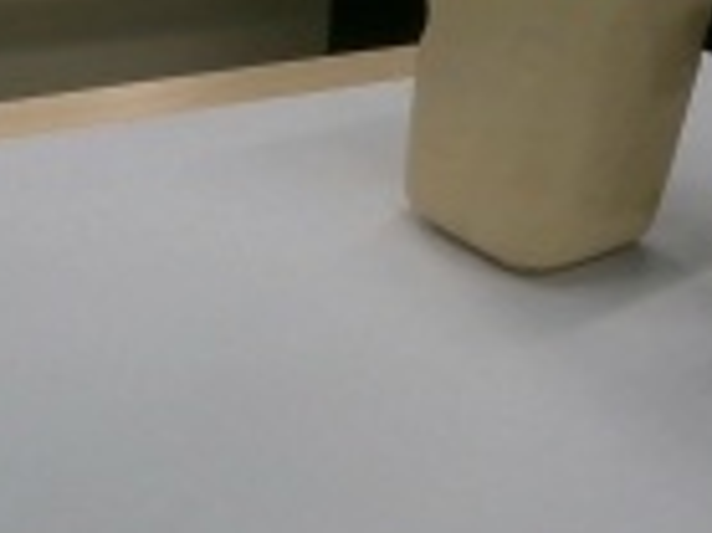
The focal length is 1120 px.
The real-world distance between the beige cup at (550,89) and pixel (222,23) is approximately 154.8 cm.
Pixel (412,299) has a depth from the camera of 39.6 cm.
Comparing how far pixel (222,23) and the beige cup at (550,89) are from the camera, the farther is pixel (222,23).
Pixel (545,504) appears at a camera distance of 29.9 cm.
